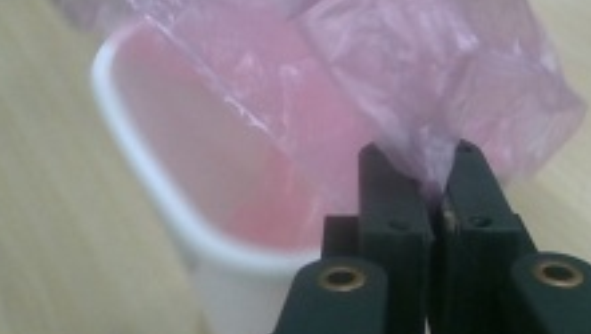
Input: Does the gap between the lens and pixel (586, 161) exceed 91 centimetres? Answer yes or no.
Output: No
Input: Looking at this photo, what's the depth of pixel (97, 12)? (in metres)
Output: That's 0.205 metres.
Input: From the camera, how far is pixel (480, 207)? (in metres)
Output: Depth: 0.080 metres.
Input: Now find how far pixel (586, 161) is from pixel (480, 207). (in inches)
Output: Somewhere around 13.0 inches.
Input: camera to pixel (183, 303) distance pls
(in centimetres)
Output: That's 31.1 centimetres.
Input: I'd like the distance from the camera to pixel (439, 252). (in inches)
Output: It's roughly 3.1 inches from the lens.
